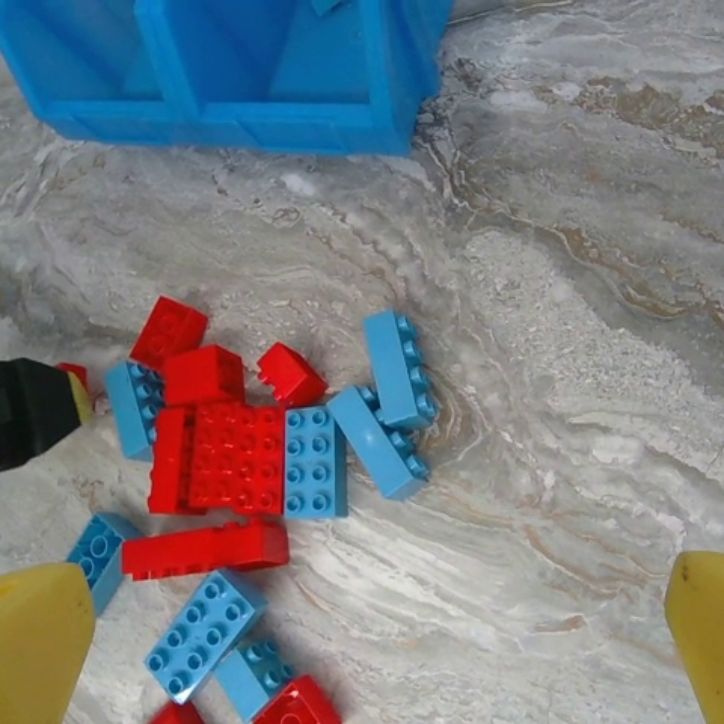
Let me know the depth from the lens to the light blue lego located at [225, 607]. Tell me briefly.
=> Estimated at 30.5 cm.
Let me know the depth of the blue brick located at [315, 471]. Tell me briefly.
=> Estimated at 33.4 cm.
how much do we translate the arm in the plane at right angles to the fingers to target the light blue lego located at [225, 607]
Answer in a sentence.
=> 7.7 cm left and 17.3 cm down should do it.
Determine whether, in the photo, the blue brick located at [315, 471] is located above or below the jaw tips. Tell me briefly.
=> In the photo, the blue brick located at [315, 471] is above the jaw tips.
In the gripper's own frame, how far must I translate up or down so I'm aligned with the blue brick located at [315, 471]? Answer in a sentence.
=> The gripper's vertical error to the blue brick located at [315, 471], expressed in its own frame, is 12.6 cm down.
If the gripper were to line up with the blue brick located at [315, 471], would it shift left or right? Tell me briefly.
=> My answer: left.
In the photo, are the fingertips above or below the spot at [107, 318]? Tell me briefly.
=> In the photo, the fingertips are below the spot at [107, 318].
